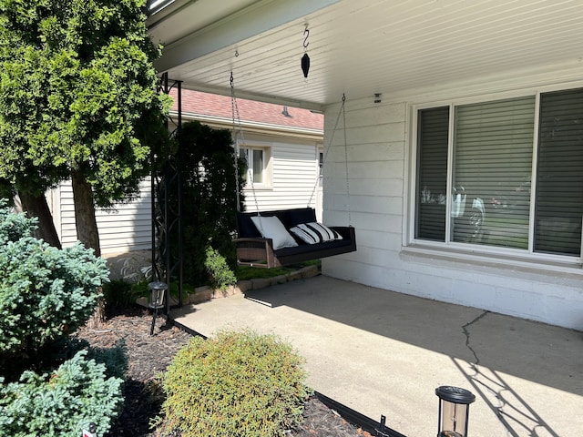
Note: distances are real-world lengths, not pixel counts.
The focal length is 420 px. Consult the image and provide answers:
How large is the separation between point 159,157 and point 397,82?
2.75 meters

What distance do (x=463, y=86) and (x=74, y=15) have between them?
3763 millimetres

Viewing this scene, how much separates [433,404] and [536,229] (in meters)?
2.49

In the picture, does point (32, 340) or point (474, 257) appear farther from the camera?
point (474, 257)

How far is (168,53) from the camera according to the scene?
12.8 ft

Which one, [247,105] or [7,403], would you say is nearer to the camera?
[7,403]

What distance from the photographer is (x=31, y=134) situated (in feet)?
9.01

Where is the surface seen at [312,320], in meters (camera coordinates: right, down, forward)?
(0.21, 1.01, 4.21)

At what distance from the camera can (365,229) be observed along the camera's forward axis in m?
5.66

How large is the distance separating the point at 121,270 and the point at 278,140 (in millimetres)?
4967

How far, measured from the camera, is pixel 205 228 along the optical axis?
15.5 ft

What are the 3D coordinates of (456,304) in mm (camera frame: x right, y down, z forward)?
(1844, 960, 4703)

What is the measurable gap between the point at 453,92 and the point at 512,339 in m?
2.66

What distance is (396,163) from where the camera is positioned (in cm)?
521

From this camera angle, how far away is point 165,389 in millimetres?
2277

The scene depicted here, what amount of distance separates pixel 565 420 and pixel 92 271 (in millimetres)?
2673

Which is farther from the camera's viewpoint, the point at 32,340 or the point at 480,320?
the point at 480,320

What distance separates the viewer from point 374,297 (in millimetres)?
5039

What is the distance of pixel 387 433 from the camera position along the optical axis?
2.18 metres

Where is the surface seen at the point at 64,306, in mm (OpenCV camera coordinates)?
(-957, 370, 1776)

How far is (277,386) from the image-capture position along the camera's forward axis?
2191mm

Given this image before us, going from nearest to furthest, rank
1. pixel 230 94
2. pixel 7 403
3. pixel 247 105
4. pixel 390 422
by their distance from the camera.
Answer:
pixel 7 403
pixel 390 422
pixel 230 94
pixel 247 105

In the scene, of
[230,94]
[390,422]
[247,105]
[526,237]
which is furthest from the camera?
[247,105]
